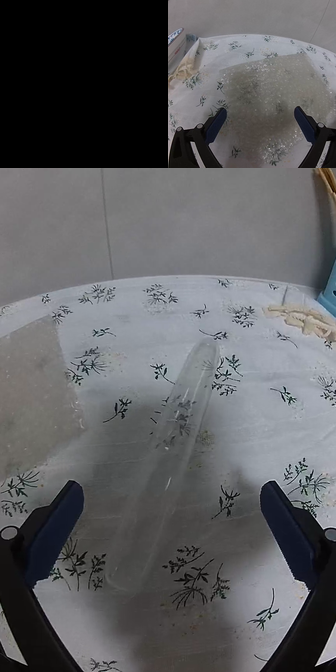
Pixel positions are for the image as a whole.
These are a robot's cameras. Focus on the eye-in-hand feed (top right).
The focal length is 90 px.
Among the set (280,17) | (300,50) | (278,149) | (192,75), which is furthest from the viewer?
(300,50)

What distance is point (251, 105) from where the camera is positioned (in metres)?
0.135

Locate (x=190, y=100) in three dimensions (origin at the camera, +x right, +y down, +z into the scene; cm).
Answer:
(-12.1, 3.1, 13.4)

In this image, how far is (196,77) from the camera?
0.154 m

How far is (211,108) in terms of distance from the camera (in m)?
0.131

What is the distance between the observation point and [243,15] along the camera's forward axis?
17.6 cm

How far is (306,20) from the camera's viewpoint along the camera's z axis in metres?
0.162

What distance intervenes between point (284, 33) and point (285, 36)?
0.042 feet

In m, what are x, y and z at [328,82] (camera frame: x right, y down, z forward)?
(0.208, -0.006, 0.161)

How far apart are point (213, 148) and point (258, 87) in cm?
13.5

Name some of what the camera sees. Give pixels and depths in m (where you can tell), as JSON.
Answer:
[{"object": "floral tablecloth", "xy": [191, 91], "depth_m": 0.142}, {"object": "blue-patterned white bowl", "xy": [168, 52]}]

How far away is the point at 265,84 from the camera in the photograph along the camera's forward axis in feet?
0.502

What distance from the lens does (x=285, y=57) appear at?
189 mm

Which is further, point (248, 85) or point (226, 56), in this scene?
point (226, 56)

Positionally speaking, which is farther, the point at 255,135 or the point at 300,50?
the point at 300,50

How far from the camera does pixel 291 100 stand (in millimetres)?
138

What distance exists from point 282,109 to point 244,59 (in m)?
0.130

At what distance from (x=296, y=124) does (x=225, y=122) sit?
118mm
